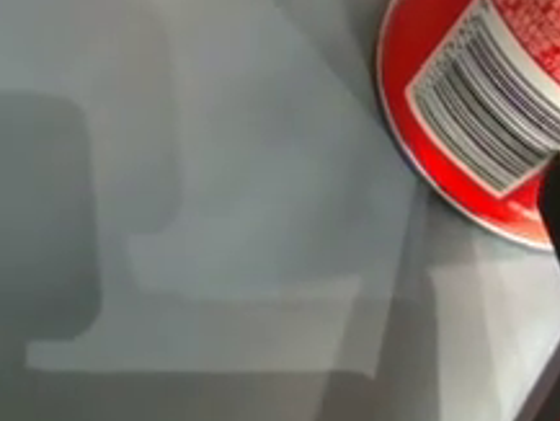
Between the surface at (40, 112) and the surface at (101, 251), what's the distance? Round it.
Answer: 3 cm
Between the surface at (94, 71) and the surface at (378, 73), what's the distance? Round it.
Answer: 5 cm
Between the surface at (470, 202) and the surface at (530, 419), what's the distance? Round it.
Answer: 4 cm
